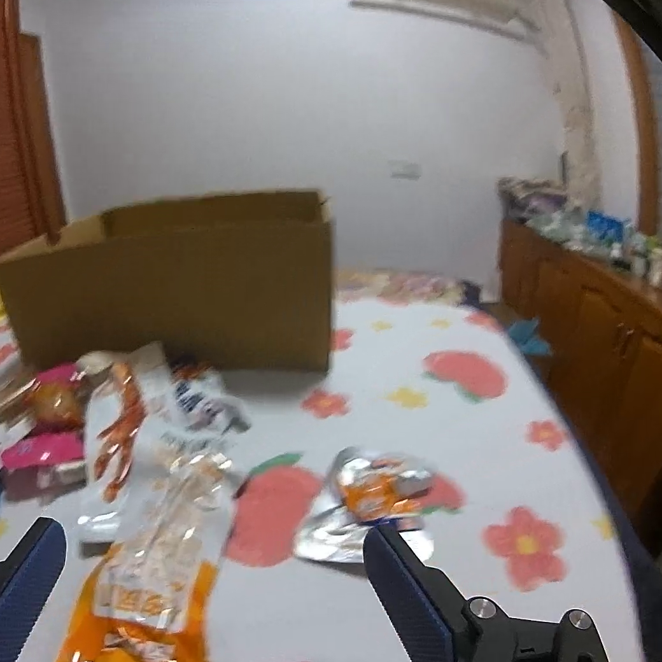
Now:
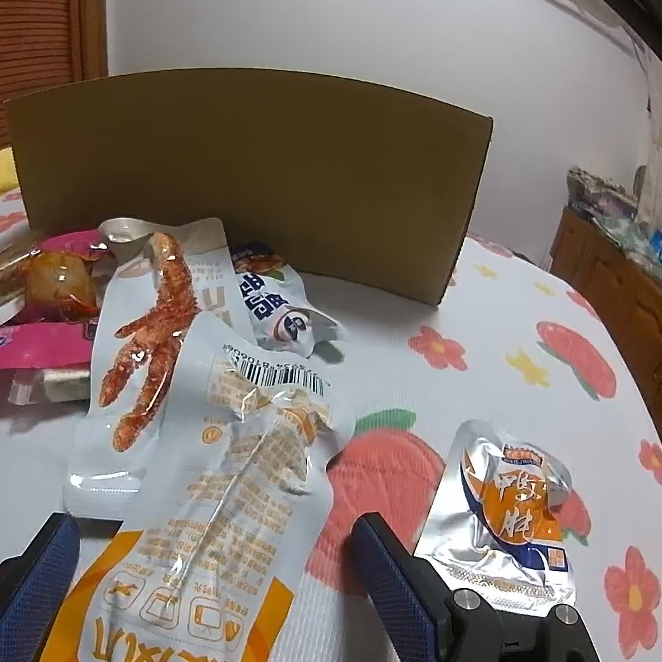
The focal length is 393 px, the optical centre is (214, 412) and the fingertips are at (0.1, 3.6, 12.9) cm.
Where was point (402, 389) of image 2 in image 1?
[294, 438]
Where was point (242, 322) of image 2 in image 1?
[177, 416]
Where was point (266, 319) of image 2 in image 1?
[192, 412]
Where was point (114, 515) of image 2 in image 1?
[109, 539]
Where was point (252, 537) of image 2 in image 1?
[183, 535]
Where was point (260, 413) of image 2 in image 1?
[182, 468]
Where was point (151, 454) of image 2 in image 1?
[126, 501]
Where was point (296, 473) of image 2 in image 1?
[207, 498]
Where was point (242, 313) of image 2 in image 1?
[177, 410]
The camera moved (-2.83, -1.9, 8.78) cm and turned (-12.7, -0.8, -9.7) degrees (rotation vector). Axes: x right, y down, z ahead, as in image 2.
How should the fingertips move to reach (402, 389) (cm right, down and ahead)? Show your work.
In image 1: (294, 438)
Lens distortion: too large to triangulate
Estimated depth: about 16.1 cm
Right of the camera: about 8.4 cm
Down from the camera: about -1.0 cm
Offset = (right, down, depth) - fingertips = (8.4, -1.0, 16.1) - (0.1, 3.6, 12.9) = (8.3, -4.6, 3.2) cm
Would the fingertips close on that exact spot? no
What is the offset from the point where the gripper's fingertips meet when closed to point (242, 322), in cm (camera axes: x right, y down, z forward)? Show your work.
In image 1: (177, 416)
Lens distortion: small
Without the rotation = (177, 416) rotated by (12.7, 0.8, 9.7) degrees = (189, 322)
Disparity in x = 189 - 242 = -53 px
Pixels from centre = 189 - 214 = -25 px
Depth = (focal length * move right - pixels from centre * move ahead) / disparity = (393 * (-2.83) - (-25) * 8.78) / (-53) = (-1112.19 - (-219.5)) / (-53) = -892.69 / (-53) = 16.8 cm
Right of the camera = (x - centre x) * depth / focal length = (242 - 214) * 16.8 / 393 = 1.2 cm
Down from the camera = (y - centre y) * depth / focal length = (322 - 412) * 16.8 / 393 = -3.8 cm
Offset = (right, down, depth) - fingertips = (1.2, -3.8, 16.8) - (0.1, 3.6, 12.9) = (1.1, -7.4, 3.9) cm
Would the fingertips close on that exact spot? no
